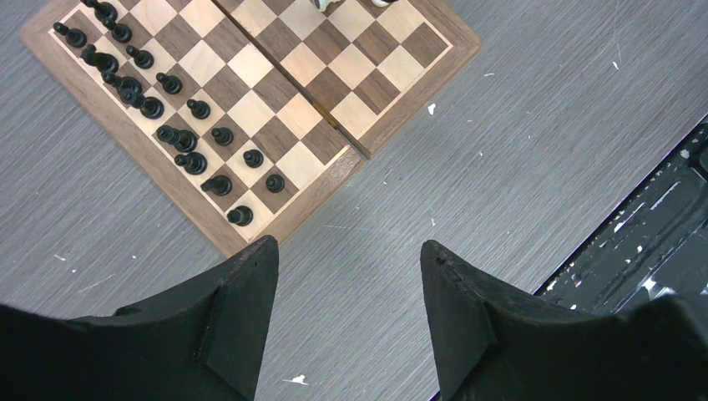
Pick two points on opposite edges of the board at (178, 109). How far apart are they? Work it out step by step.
Physical span ≈ 14.1 cm
Edge pixels: (131, 155), (250, 42)
Span in the image = √((250 - 131)² + (155 - 42)²) = 164 px
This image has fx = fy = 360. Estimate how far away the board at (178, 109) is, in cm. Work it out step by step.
Depth = focal length · physical span / span in the image = 360 · 14.1 / 164 = 31.0 cm
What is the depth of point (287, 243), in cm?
33.3
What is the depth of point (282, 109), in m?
0.31
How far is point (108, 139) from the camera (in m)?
0.33
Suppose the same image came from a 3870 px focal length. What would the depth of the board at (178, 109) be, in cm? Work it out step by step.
Depth = focal length · physical span / span in the image = 3870 · 14.1 / 164 = 332.7 cm
